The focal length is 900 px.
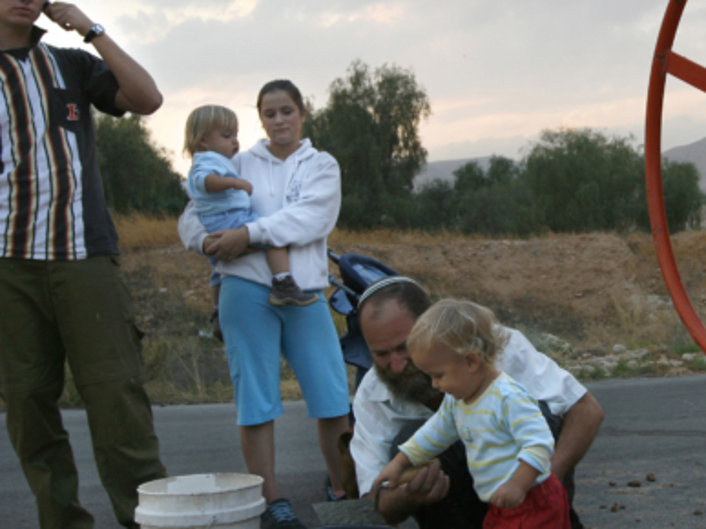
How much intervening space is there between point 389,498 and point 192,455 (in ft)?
12.1

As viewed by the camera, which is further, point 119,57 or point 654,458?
point 654,458

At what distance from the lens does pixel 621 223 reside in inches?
1464

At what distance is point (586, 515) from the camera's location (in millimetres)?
4161

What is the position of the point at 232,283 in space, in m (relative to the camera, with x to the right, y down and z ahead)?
(-0.55, 0.09, 4.12)

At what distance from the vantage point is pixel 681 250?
29028mm

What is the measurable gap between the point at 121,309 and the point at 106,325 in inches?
3.5

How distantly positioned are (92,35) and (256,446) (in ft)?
6.05

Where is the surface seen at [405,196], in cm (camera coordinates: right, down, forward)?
(244, -317, 4210)

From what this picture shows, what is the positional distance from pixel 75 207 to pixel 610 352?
485 inches

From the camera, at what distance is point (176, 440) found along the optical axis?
269 inches

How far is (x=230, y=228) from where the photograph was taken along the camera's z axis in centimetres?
411

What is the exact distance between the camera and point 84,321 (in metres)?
3.40

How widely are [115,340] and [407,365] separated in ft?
3.95

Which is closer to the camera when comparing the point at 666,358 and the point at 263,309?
the point at 263,309

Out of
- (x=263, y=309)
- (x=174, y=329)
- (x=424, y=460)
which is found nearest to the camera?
(x=424, y=460)

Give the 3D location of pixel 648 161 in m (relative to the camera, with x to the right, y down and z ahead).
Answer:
(0.78, -0.27, 2.43)

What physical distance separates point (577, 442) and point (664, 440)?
3739 millimetres

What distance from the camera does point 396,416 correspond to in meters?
3.02

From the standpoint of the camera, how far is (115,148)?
1502 inches

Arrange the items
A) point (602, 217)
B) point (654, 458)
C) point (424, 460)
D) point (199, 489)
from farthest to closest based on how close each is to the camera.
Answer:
point (602, 217)
point (654, 458)
point (199, 489)
point (424, 460)

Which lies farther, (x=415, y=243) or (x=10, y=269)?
(x=415, y=243)

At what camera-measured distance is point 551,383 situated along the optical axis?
114 inches
